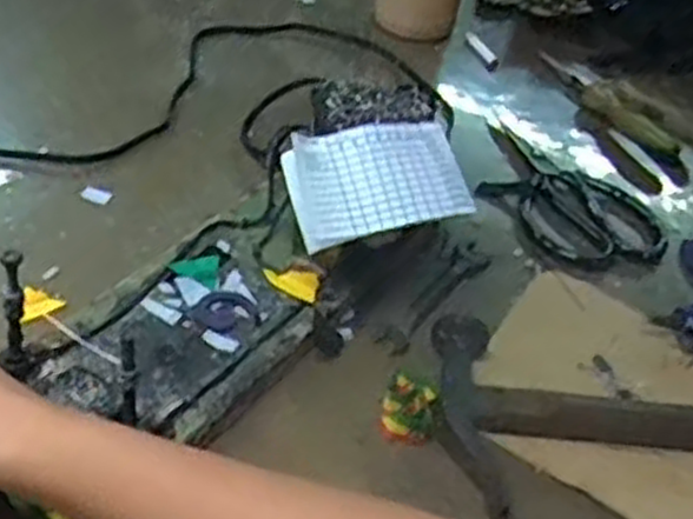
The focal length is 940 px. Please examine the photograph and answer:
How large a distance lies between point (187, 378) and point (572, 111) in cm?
46.4

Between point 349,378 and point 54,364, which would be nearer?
point 54,364

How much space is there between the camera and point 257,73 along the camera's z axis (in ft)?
2.644

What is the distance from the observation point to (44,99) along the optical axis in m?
0.737

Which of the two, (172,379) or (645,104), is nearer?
(172,379)

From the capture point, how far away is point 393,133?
539mm

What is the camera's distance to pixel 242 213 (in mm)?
615

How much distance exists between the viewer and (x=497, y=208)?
0.685 m

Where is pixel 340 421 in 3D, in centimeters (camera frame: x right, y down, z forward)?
(-0.4, 8.9, 51.8)

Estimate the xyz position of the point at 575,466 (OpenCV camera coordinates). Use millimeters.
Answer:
(120, 109, 514)

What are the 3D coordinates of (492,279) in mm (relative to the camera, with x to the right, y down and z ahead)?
(95, 13, 628)

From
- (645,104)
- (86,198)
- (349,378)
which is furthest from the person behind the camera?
(645,104)

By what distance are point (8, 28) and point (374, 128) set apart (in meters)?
0.423

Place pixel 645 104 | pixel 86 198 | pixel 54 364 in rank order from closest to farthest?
pixel 54 364, pixel 86 198, pixel 645 104

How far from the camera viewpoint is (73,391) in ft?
1.480

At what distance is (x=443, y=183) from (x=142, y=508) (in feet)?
0.894

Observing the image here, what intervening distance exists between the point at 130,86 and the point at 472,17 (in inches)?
14.57

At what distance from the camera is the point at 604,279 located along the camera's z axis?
0.649 m

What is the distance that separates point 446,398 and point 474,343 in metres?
0.043

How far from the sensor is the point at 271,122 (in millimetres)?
703

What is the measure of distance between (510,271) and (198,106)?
11.22 inches

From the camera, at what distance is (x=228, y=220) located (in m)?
0.604

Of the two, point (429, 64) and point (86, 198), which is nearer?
point (86, 198)
